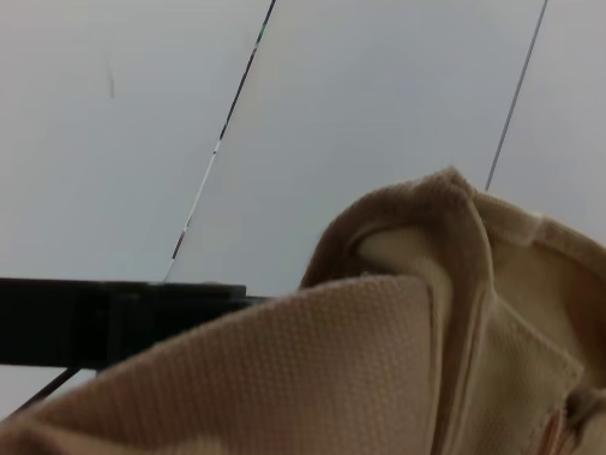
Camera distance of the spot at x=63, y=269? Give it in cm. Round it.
Approximately 81 centimeters
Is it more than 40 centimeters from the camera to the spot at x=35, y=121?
Yes
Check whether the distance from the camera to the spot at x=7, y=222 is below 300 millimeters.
No
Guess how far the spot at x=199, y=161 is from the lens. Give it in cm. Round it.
Approximately 92 centimeters
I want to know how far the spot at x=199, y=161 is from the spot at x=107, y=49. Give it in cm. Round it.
Approximately 18 centimeters
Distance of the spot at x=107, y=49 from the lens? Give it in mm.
Approximately 811 millimeters
